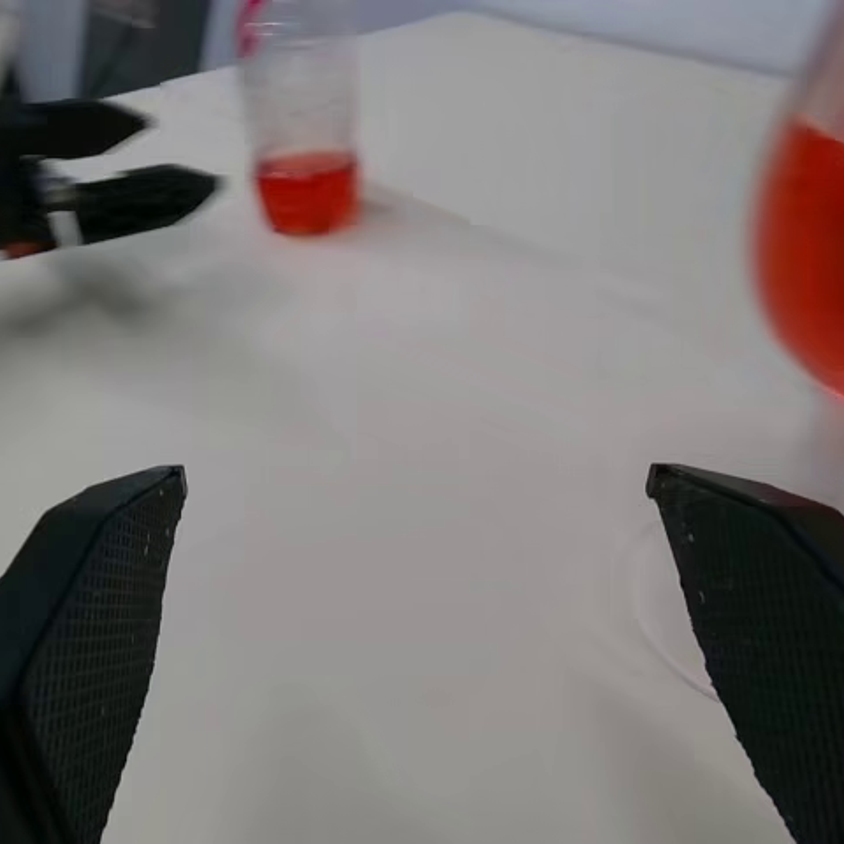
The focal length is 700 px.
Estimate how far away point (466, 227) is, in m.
0.414
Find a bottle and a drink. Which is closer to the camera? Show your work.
Bottle: at (296, 43), depth ≈ 34.9 cm
Drink: at (308, 189), depth ≈ 39.2 cm
Compare the depths: 34.9 < 39.2
Answer: bottle
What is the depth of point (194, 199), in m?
0.361
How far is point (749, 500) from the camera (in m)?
0.079
